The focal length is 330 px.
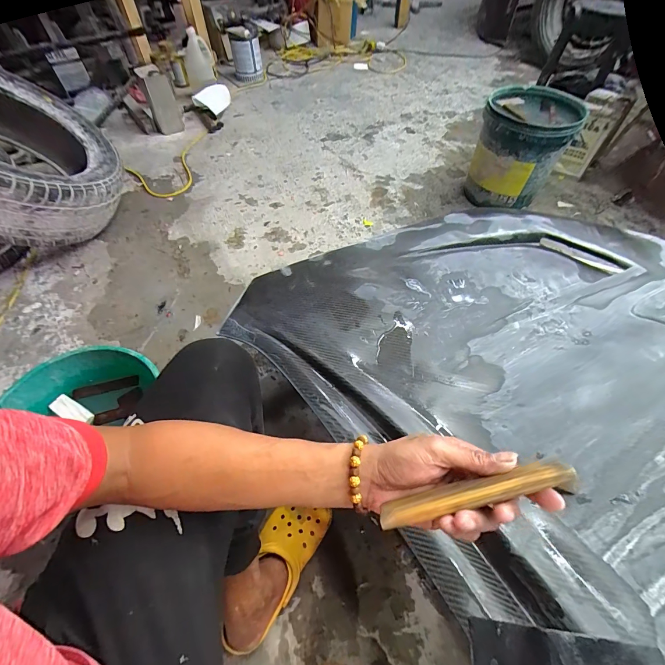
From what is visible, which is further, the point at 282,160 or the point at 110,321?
the point at 282,160

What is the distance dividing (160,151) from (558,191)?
1.723 m

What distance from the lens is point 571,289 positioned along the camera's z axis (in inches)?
23.93

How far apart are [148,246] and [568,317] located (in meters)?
1.228

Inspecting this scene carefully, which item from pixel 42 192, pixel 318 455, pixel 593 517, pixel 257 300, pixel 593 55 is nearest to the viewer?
pixel 318 455

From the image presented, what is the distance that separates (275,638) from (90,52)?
2307 mm

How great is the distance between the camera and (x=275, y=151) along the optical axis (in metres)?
1.514

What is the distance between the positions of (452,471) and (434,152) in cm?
160.2

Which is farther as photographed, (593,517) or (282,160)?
(282,160)

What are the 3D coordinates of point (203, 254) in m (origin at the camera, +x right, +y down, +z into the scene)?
(-0.440, -0.267, 1.131)

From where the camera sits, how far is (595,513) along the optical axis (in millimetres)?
391

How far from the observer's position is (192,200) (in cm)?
131.0

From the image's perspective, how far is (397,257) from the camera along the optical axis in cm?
67.6

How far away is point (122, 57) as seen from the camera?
1.714 meters

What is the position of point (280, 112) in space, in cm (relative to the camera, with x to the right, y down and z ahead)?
(-27.3, -115.4, 173.7)

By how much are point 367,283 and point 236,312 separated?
0.825 feet

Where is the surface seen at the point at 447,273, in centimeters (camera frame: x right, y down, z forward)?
(22.4, -11.5, 64.5)

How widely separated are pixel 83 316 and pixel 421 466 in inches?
42.46

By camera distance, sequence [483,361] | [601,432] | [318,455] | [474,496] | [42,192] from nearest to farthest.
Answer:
[474,496]
[318,455]
[601,432]
[483,361]
[42,192]

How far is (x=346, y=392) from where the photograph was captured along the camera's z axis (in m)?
0.508

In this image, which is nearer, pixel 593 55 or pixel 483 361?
pixel 483 361

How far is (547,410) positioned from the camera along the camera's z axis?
1.500ft

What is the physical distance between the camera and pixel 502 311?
1.894 ft
